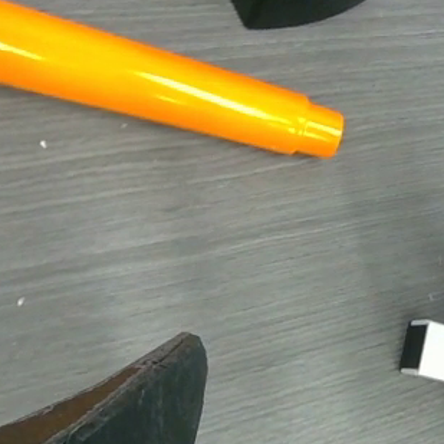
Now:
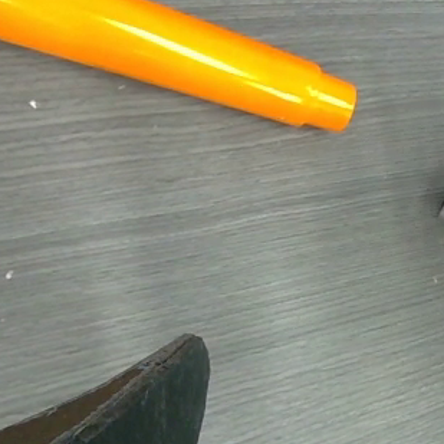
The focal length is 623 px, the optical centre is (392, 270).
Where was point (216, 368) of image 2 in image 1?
[217, 385]
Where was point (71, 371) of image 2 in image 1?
[78, 391]
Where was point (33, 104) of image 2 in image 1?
[43, 144]
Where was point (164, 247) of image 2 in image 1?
[166, 272]
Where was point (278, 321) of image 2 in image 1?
[276, 340]
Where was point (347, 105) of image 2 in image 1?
[335, 133]
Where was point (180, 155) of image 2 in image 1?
[179, 186]
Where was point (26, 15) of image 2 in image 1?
[34, 62]
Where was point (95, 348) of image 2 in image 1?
[101, 369]
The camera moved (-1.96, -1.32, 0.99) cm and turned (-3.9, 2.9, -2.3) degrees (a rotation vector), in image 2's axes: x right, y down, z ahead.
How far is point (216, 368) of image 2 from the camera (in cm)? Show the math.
In image 1: (217, 385)
Lens distortion: small
With the camera's turn undone = (217, 385) rotated by (3.9, -2.9, 2.3) degrees = (181, 335)
Parallax in x = 181 - 216 = -35 px
Pixels from centre = 181 - 392 = -211 px
Depth = (focal length * move right - pixels from centre * move ahead) / parallax = (623 * (-1.96) - (-211) * 0.99) / (-35) = (-1221.08 - (-208.89)) / (-35) = -1012.19 / (-35) = 28.9 cm
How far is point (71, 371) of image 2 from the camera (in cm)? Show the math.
In image 1: (78, 391)
Lens distortion: small
With the camera's turn undone = (78, 391) rotated by (3.9, -2.9, 2.3) degrees = (37, 337)
Parallax in x = 37 - 71 = -34 px
Pixels from centre = 37 - 392 = -355 px
Depth = (focal length * move right - pixels from centre * move ahead) / parallax = (623 * (-1.96) - (-355) * 0.99) / (-34) = (-1221.08 - (-351.45)) / (-34) = -869.63 / (-34) = 25.6 cm
